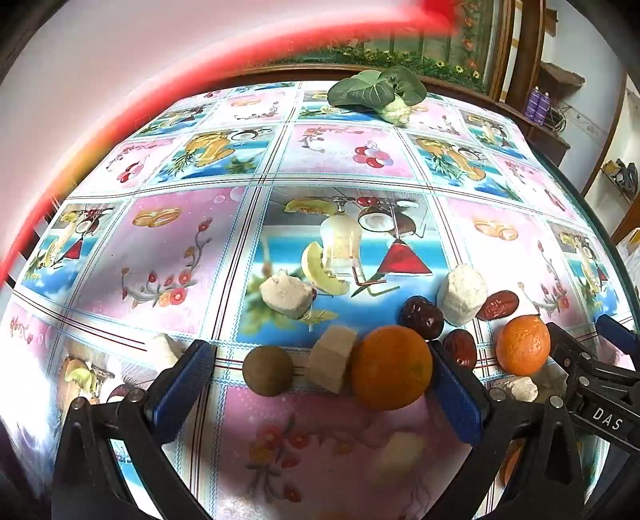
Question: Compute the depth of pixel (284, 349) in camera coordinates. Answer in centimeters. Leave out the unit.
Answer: 11.5

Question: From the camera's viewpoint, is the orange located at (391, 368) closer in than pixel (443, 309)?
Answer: yes

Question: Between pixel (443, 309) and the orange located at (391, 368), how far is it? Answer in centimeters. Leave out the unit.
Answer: 5.7

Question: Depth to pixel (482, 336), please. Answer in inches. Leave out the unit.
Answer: 4.6

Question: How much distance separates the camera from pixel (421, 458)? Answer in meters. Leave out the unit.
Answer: 0.081

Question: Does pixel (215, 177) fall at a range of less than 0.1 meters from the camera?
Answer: no

